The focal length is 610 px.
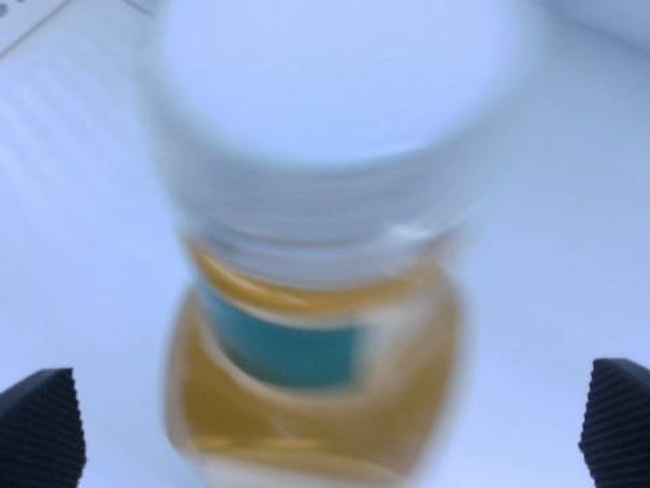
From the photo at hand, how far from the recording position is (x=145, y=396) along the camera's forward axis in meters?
0.236

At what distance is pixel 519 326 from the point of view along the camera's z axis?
0.259 m

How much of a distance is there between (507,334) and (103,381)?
0.540 feet

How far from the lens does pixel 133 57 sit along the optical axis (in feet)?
1.104

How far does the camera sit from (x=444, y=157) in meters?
0.308

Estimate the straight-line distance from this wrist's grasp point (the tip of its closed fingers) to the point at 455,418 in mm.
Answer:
134

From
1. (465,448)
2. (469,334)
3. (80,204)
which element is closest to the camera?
(465,448)

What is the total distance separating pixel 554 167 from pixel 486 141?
0.035 metres

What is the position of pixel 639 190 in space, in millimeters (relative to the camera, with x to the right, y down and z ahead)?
(149, -25, 297)

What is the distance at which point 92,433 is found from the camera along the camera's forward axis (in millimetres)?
227

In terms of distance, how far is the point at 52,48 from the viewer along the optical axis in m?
0.336

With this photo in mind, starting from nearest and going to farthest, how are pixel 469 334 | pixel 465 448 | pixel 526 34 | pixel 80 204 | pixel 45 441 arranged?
pixel 45 441
pixel 465 448
pixel 469 334
pixel 80 204
pixel 526 34

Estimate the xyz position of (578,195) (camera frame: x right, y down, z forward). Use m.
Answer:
(0.120, -0.023, 0.295)

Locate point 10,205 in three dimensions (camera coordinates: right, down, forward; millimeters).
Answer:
(-144, -18, 278)

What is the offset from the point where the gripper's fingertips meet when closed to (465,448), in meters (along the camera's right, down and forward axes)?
(0.049, 0.044, 0.114)

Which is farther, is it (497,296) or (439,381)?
(497,296)

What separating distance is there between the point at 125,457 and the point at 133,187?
124 millimetres

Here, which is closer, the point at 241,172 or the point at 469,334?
the point at 469,334

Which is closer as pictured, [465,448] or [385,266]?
[465,448]

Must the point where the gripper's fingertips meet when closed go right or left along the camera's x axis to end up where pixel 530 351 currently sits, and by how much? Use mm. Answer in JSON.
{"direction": "right", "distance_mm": 80}

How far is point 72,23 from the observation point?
34.8 centimetres

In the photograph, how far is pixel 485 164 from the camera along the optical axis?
305mm

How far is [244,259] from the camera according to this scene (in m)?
0.273

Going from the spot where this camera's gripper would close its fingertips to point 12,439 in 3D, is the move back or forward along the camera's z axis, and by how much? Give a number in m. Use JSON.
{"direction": "back", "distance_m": 0.025}

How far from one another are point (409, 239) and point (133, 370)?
0.133 m

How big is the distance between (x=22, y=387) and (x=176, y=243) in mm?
171

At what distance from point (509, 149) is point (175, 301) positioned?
179 millimetres
